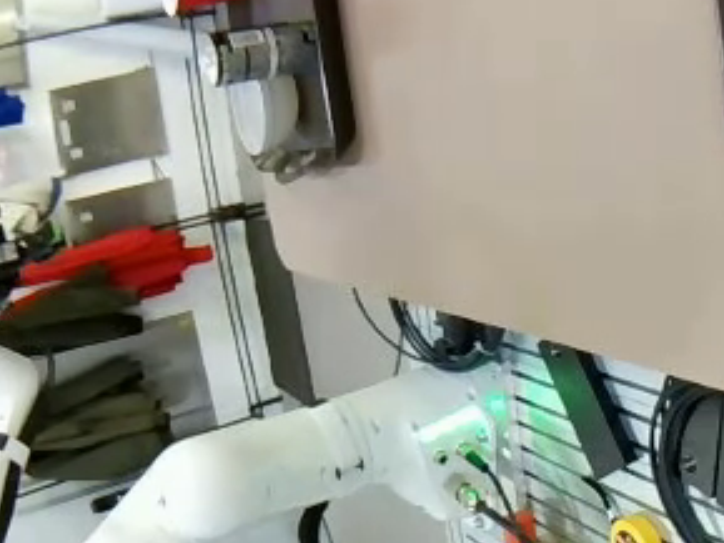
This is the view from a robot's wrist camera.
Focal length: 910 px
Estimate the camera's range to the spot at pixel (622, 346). 21.2 in
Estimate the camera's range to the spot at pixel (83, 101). 151.1 in
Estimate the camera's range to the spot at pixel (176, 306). 171.0 in
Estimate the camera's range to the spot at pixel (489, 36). 23.8 in
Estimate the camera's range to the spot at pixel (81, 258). 158.5 in
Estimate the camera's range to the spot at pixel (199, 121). 160.5 in
